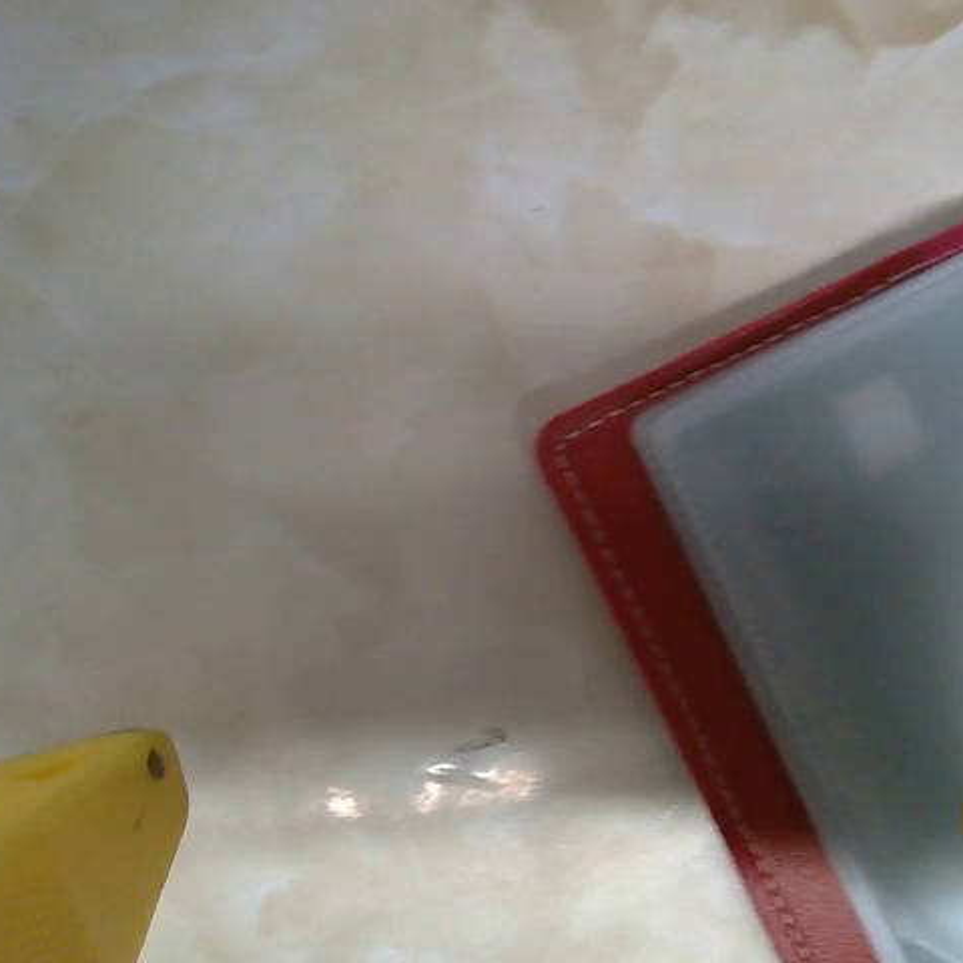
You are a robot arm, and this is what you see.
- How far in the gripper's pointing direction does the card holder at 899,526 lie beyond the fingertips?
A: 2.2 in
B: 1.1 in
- B: 1.1 in
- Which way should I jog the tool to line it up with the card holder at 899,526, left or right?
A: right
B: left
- A: right
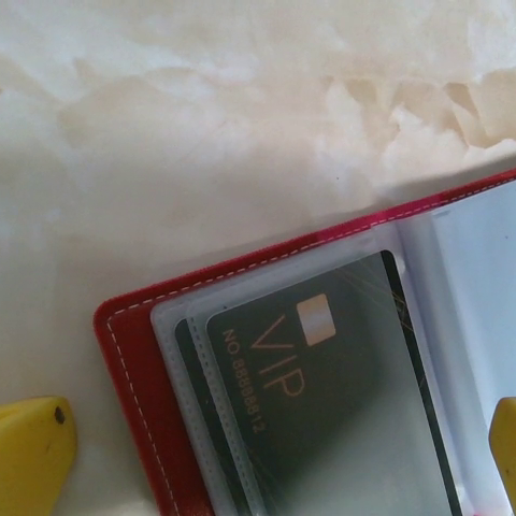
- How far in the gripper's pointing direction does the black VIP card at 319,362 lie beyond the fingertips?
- 0.5 in
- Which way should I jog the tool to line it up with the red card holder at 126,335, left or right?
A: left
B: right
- A: left
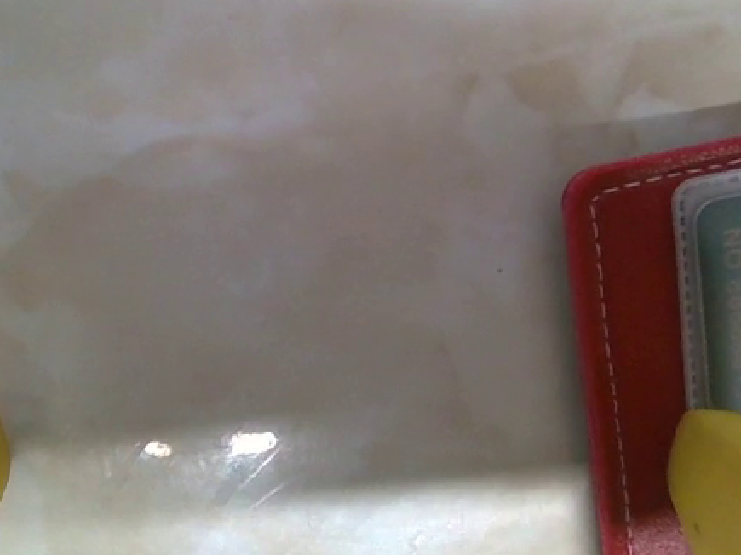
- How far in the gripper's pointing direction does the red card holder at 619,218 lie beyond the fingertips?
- 0.4 in
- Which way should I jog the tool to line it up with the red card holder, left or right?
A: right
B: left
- A: right
